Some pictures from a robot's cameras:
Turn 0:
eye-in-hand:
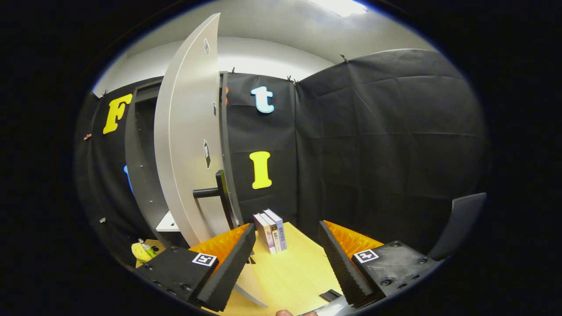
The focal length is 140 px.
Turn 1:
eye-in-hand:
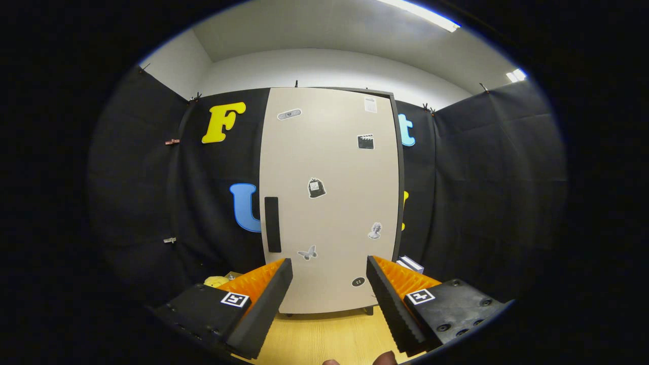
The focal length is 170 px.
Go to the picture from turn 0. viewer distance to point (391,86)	53.7 cm
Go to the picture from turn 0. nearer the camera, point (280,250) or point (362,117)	Point (280,250)
